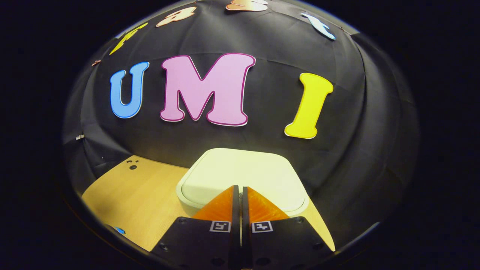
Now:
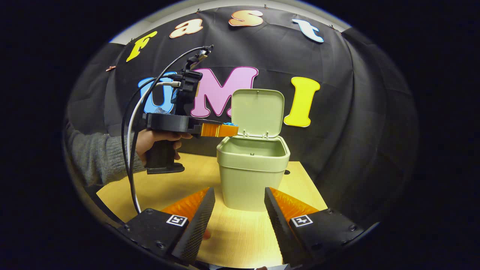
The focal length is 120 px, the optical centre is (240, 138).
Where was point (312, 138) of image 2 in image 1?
[315, 151]
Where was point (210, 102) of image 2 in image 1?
[185, 101]
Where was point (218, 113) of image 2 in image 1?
[195, 116]
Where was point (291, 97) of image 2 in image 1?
[298, 99]
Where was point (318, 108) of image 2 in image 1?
[327, 116]
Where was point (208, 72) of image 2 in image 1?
[186, 61]
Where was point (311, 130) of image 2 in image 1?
[315, 142]
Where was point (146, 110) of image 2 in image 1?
[114, 109]
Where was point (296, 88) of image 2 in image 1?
[305, 88]
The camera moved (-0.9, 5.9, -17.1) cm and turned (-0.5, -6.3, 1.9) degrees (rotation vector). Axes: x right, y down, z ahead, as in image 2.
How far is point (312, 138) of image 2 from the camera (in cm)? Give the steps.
Same point in image 1: (315, 151)
Lens distortion: too large to triangulate
Estimated depth ≈ 63.0 cm
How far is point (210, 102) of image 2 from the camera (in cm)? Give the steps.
Same point in image 1: (185, 101)
Lens distortion: too large to triangulate
Estimated depth ≈ 57.7 cm
